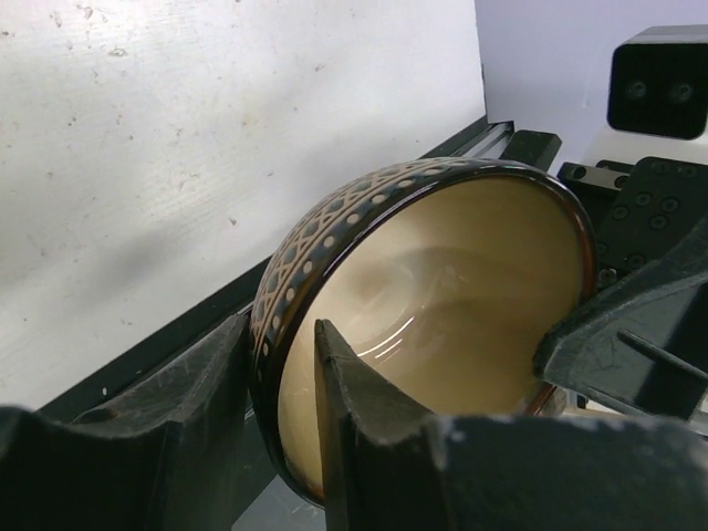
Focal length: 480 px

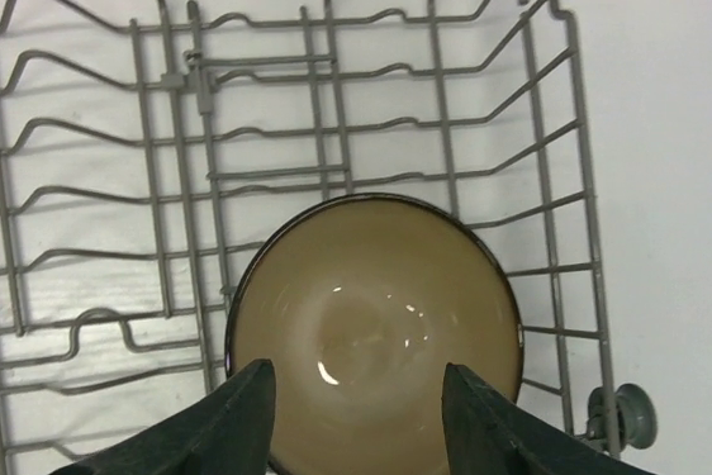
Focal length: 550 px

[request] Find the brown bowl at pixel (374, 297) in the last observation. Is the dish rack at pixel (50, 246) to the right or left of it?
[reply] left
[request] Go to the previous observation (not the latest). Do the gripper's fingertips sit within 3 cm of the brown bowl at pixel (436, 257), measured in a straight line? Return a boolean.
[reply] false
